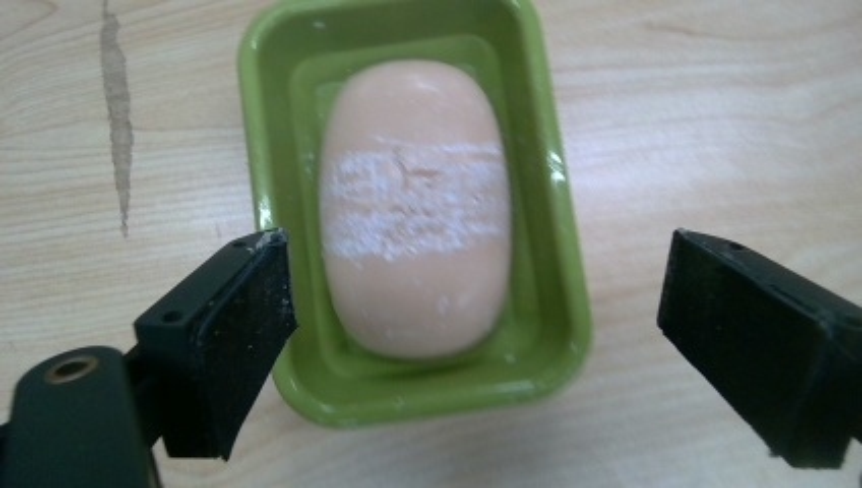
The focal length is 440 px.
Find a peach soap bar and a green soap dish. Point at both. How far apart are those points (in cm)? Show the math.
Peach soap bar: pixel (417, 204), depth ≈ 12.5 cm
Green soap dish: pixel (407, 391), depth ≈ 12.9 cm
Difference across the image ≈ 5.4 cm
Depth difference = 12.9 − 12.5 = 0.4 cm
Straight-line distance = √(difference across the image² + depth difference²) = √(5.4² + 0.4²) = 5.4 cm
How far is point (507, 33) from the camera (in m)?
0.140
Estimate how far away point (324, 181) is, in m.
0.132
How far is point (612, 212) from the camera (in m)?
0.163
